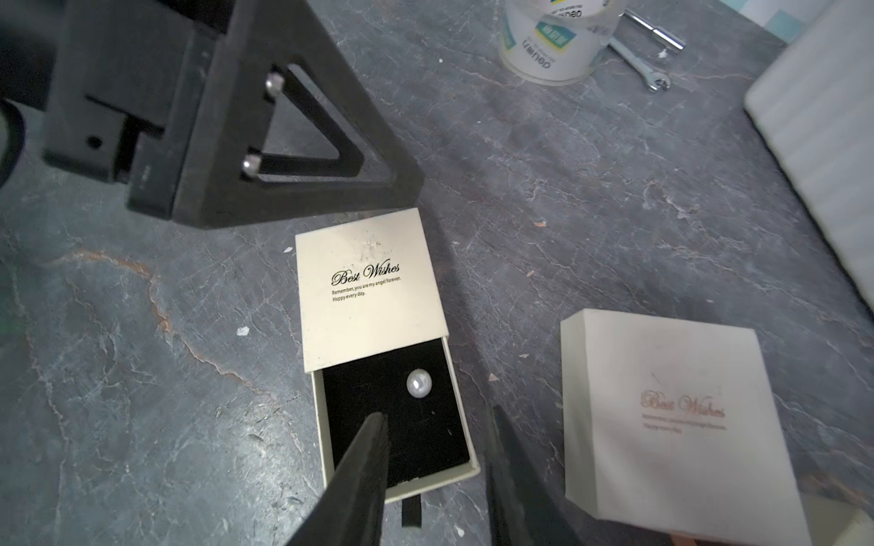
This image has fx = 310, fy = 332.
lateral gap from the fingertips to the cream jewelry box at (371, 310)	left by 3.4 centimeters
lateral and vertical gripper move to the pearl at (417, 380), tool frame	left by 0.8 centimeters and down by 4.4 centimeters
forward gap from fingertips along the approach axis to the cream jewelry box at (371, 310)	8.2 centimeters
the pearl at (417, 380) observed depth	17.4 centimeters
